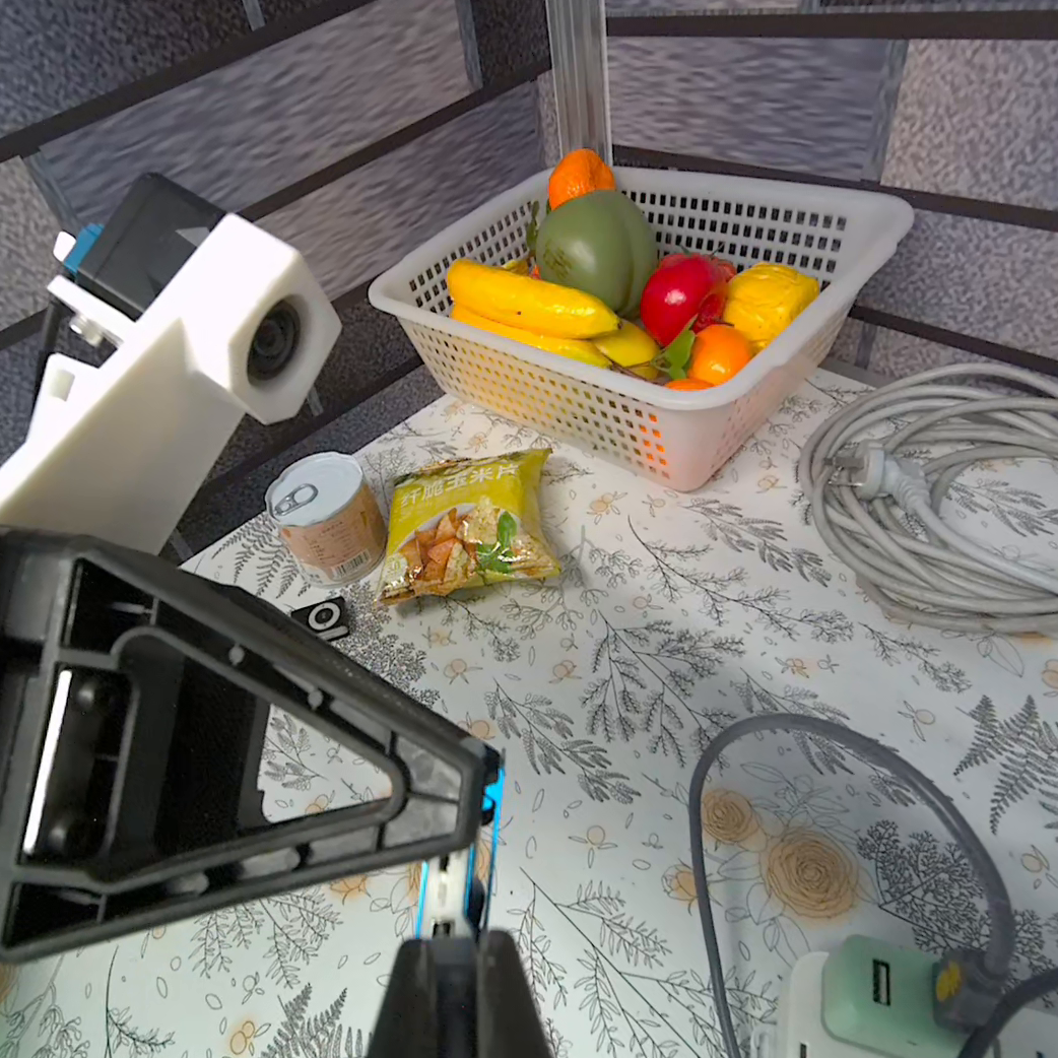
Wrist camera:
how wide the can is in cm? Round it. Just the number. 7
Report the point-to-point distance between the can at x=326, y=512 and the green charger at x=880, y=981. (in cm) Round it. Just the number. 38
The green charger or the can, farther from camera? can
